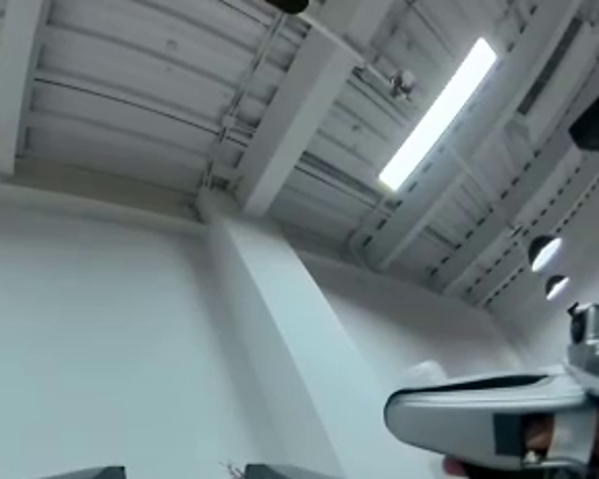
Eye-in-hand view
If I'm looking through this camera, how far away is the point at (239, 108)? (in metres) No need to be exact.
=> It's about 2.20 metres away.
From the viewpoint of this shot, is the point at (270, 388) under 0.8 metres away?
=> no
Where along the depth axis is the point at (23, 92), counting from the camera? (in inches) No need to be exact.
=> I'd estimate 47 inches.
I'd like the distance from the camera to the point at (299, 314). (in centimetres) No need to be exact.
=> Estimated at 164 centimetres.
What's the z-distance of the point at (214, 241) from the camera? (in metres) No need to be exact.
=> The depth is 2.03 metres.
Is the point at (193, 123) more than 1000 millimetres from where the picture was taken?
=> yes
